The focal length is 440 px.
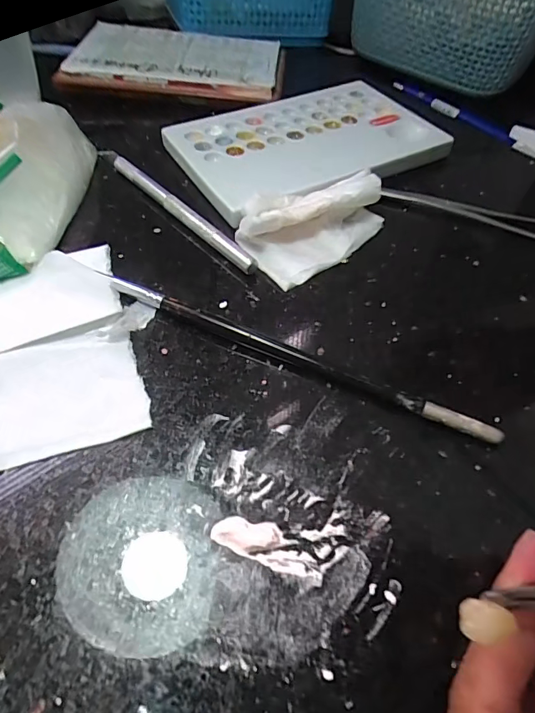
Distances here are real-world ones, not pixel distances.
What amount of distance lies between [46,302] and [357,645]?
0.560 feet

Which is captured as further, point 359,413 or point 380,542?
point 359,413

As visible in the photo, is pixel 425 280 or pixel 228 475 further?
pixel 425 280

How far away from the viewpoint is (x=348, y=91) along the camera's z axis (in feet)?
1.004

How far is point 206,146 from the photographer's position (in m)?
0.259

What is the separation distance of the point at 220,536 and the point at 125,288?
0.113 m

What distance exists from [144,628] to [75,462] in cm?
5.7

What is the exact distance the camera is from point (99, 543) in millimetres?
135

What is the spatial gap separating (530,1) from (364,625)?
40.4 centimetres

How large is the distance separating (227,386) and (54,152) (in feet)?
0.492

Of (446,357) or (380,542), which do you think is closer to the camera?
(380,542)

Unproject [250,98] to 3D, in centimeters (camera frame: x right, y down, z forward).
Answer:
(-1.2, -17.7, 30.4)

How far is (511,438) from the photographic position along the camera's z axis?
6.33 inches

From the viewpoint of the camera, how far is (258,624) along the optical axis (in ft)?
0.407

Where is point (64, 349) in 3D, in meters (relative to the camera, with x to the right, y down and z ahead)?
(-0.080, -0.003, 0.175)

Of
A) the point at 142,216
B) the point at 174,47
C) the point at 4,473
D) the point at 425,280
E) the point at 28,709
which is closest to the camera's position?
the point at 28,709

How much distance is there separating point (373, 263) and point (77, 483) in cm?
16.0

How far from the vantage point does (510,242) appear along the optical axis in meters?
0.228

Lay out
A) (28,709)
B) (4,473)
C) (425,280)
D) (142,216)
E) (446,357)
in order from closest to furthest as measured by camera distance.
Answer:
(28,709)
(4,473)
(446,357)
(425,280)
(142,216)

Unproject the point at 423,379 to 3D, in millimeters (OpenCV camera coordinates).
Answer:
(62, 9, 176)

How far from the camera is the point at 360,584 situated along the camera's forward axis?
5.15 inches

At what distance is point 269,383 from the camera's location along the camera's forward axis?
17.2 centimetres

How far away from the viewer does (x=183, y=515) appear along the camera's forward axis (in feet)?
0.463
